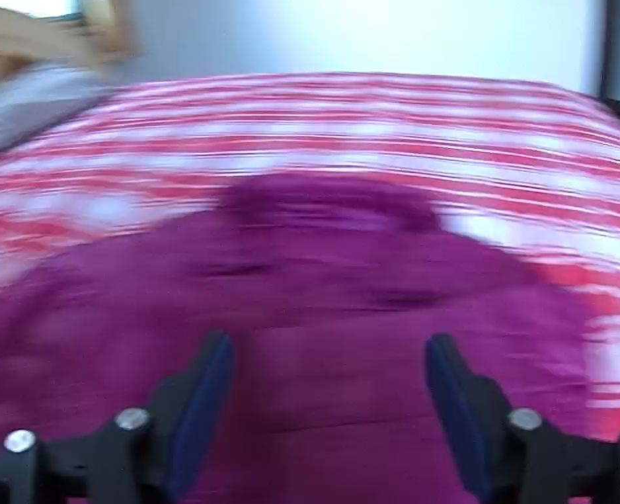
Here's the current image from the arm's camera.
camera-to-surface at (x=242, y=196) distance: 0.393 meters.
depth reading for the surface at (x=174, y=114): 0.904 meters.
the surface at (x=193, y=94) z distance from camera: 1.101 meters.
the surface at (x=84, y=198) camera range: 0.555 meters.
the surface at (x=332, y=397) distance to camera: 0.227 meters.
